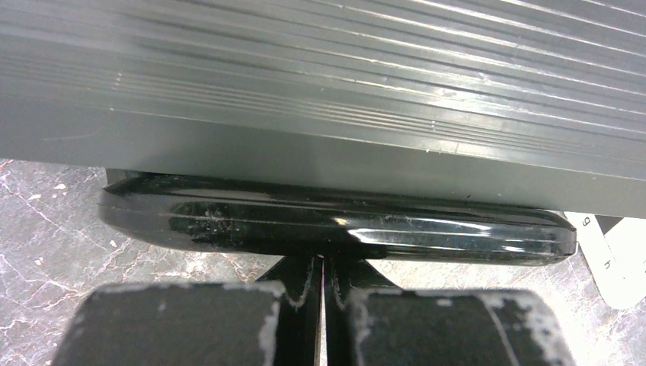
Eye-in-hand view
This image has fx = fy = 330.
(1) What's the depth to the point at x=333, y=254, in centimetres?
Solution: Approximately 7.9 centimetres
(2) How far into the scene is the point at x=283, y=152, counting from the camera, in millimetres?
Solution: Approximately 71 millimetres
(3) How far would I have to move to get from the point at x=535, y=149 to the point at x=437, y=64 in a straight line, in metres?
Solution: Approximately 0.033 metres
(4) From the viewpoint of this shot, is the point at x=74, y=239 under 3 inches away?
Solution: No
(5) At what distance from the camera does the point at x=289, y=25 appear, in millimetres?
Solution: Approximately 67 millimetres
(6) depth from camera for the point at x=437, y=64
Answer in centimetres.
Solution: Approximately 7.4 centimetres
